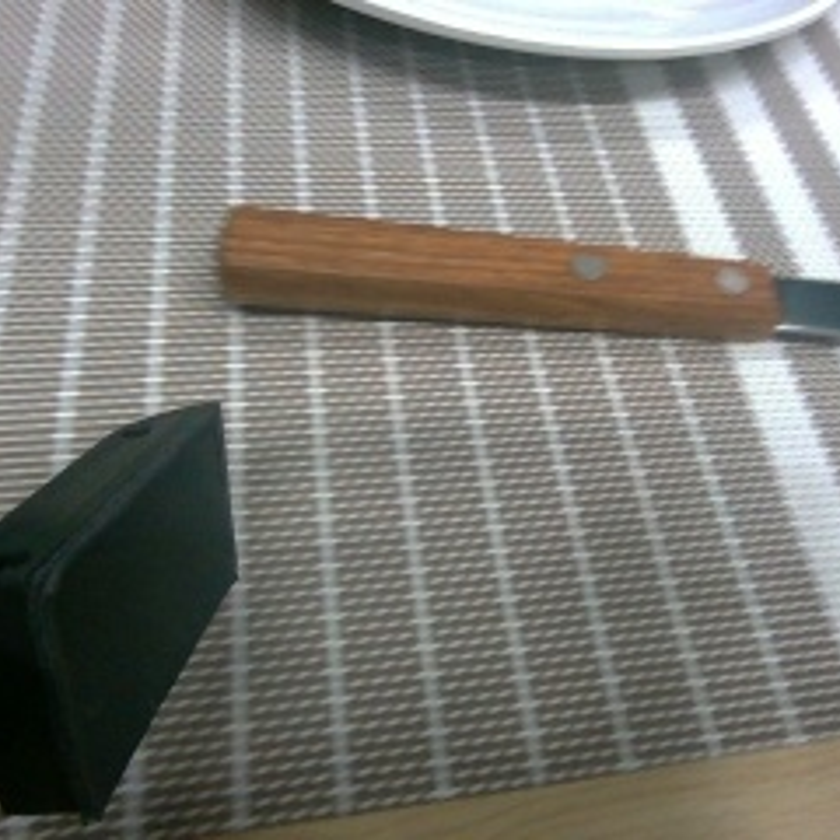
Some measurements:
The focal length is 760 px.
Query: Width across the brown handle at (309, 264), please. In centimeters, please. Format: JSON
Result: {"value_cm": 1.5}
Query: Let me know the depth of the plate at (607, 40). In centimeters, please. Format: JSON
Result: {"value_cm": 15.9}
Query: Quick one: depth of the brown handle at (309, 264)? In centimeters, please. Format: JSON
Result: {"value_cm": 12.5}
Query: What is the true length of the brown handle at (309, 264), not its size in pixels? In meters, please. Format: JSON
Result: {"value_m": 0.097}
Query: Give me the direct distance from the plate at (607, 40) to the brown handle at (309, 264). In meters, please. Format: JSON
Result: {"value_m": 0.084}
